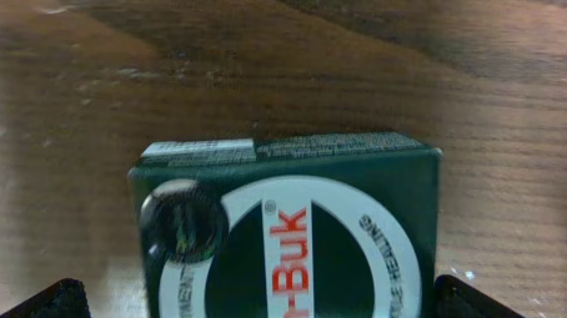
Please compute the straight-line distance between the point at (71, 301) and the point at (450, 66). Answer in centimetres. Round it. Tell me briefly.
The point at (450, 66) lies at a distance from the point at (71, 301) of about 11 centimetres.
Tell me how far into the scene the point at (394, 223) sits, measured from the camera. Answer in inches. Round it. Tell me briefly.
Looking through the camera, the point at (394, 223) is about 3 inches away.
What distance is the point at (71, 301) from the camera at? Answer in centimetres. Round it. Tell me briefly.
Along the camera's viewing axis, the point at (71, 301) is 9 centimetres out.
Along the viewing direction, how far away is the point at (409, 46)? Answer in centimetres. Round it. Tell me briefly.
The distance between the lens and the point at (409, 46) is 10 centimetres.
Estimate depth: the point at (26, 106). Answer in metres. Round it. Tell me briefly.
The point at (26, 106) is at a depth of 0.09 metres.
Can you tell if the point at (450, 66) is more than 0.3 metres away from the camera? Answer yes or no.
No
